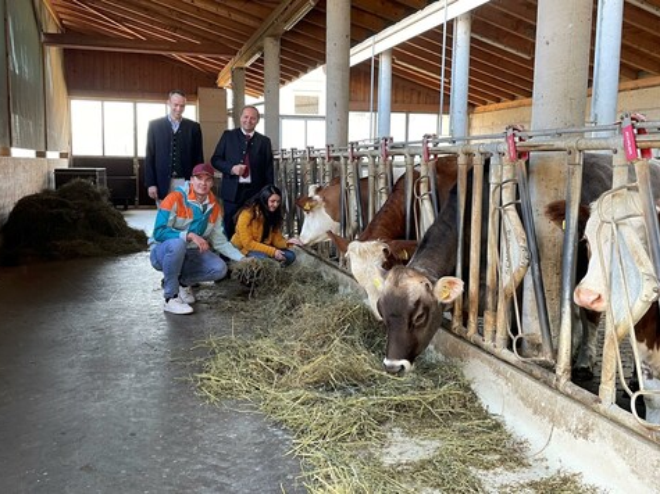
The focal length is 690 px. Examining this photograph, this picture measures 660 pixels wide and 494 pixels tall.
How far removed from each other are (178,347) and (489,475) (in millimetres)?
2374

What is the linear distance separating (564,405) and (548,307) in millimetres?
865

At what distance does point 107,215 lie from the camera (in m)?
9.76

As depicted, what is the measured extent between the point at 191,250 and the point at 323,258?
148 centimetres

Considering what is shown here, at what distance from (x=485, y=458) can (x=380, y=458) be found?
42 cm

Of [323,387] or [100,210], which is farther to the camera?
[100,210]

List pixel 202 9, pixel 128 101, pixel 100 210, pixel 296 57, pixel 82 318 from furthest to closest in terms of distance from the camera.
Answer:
1. pixel 128 101
2. pixel 296 57
3. pixel 202 9
4. pixel 100 210
5. pixel 82 318

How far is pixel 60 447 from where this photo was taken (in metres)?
2.87

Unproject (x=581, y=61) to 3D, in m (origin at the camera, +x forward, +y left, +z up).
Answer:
(3.32, -1.20, 0.89)

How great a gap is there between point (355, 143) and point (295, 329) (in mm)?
2147

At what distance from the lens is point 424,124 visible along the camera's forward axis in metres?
22.9

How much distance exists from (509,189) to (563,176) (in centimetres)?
26

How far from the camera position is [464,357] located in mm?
3556

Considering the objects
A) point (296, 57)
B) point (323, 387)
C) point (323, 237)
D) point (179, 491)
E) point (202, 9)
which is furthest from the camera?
point (296, 57)

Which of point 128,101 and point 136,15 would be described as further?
point 128,101

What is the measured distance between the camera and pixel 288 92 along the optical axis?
2470 centimetres

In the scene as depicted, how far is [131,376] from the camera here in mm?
3808

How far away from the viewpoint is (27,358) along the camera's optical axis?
13.5 feet

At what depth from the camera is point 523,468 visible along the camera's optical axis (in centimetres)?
268

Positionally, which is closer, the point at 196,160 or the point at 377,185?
the point at 377,185

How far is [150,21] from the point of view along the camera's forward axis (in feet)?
53.5

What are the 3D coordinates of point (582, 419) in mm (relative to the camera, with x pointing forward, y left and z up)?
(2603, -949, -649)

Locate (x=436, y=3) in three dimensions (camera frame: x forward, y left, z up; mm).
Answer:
(9148, -1415, 3226)
